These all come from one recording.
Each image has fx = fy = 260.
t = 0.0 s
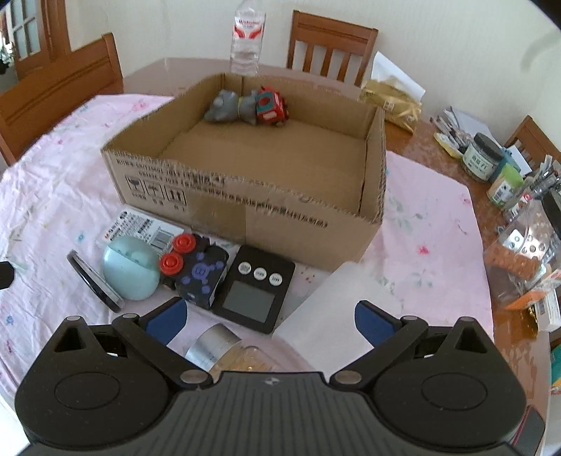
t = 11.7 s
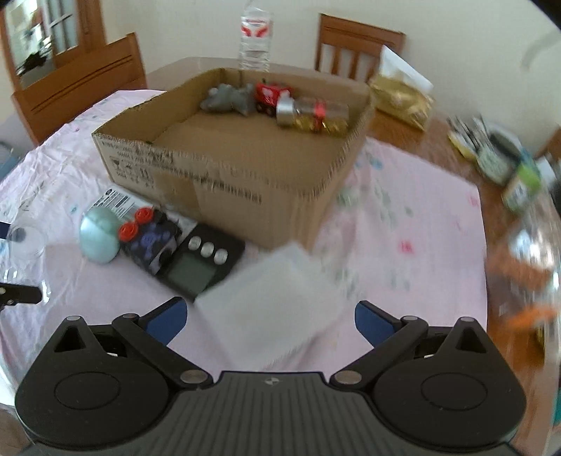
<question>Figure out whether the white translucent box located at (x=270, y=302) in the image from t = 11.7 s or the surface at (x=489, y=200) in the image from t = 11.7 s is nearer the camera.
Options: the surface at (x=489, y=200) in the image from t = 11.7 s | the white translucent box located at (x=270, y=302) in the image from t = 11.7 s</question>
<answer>the white translucent box located at (x=270, y=302) in the image from t = 11.7 s</answer>
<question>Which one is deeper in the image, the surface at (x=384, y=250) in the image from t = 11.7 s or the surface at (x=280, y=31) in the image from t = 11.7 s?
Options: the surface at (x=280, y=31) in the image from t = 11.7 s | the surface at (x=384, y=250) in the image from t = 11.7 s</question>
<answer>the surface at (x=280, y=31) in the image from t = 11.7 s</answer>
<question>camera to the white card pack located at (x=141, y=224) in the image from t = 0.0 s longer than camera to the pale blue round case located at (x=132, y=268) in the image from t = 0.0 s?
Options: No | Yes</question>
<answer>Yes</answer>
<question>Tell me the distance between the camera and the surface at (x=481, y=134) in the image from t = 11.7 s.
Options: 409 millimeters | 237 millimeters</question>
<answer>409 millimeters</answer>
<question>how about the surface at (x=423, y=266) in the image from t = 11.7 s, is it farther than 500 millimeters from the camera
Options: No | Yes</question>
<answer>No</answer>
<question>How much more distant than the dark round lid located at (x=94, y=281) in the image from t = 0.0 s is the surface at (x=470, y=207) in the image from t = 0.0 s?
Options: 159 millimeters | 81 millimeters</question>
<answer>159 millimeters</answer>
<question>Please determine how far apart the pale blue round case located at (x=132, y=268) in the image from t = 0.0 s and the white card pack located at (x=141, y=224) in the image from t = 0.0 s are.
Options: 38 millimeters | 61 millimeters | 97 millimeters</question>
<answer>61 millimeters</answer>
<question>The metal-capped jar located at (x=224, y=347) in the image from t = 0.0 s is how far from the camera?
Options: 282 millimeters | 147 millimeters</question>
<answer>147 millimeters</answer>
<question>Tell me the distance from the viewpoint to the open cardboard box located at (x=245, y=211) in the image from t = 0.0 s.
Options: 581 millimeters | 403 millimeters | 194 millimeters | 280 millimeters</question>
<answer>194 millimeters</answer>
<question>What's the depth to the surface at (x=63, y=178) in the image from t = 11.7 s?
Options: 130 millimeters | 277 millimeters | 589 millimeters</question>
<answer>277 millimeters</answer>
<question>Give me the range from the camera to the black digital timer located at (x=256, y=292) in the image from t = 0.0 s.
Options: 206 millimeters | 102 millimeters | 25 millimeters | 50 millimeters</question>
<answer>206 millimeters</answer>
